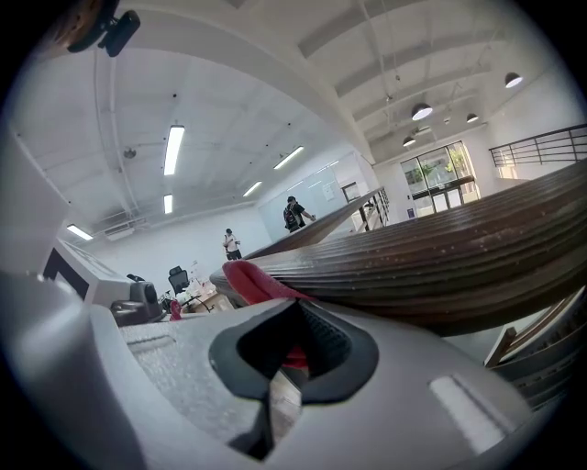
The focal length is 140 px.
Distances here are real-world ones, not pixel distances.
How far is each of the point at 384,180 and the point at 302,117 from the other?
4.78 metres

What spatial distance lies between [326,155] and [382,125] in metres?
2.78

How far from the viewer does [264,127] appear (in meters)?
3.05

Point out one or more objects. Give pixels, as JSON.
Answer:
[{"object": "rail", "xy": [441, 257]}]

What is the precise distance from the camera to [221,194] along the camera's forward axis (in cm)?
523.3

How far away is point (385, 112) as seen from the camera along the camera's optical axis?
10.001 feet

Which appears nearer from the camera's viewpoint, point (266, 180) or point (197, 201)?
point (197, 201)

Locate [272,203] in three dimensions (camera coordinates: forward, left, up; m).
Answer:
(5.717, 1.094, 1.147)

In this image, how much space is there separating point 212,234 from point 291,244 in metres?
5.65

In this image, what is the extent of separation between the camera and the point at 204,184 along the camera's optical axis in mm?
4507

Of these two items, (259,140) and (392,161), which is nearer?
(259,140)

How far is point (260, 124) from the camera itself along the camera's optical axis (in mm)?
2906

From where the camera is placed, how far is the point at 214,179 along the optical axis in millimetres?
4474

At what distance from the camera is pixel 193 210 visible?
4.36 m

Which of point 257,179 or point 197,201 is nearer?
point 197,201

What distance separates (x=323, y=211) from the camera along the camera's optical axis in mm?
4719

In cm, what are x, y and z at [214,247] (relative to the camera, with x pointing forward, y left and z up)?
(491.9, 332.0, -66.4)

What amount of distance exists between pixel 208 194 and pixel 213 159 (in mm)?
1942
